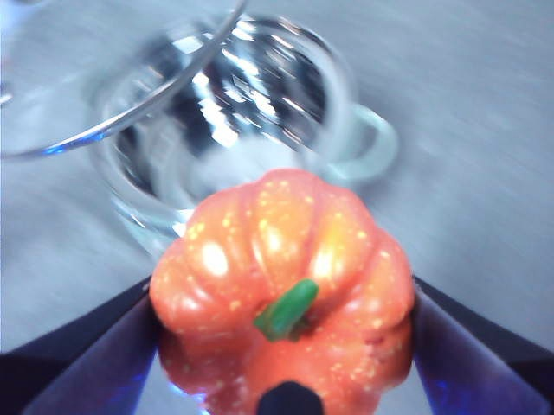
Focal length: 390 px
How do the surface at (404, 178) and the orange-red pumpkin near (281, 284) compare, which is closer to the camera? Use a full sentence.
When the surface at (404, 178) and the orange-red pumpkin near (281, 284) are compared by distance to the camera, the closer is the orange-red pumpkin near (281, 284).
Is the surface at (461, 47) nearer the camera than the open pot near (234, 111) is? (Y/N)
N.
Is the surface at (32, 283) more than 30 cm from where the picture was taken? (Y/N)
Y.
